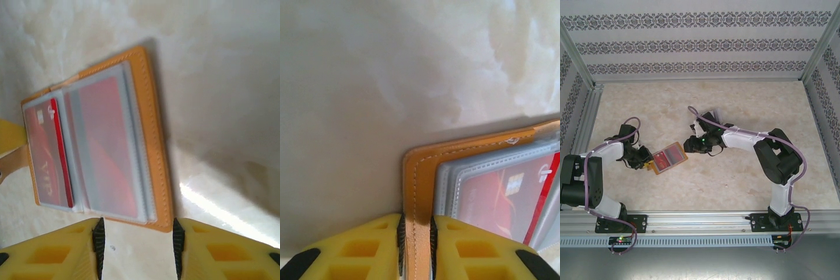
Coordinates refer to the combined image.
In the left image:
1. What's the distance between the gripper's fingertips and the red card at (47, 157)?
About 0.126m.
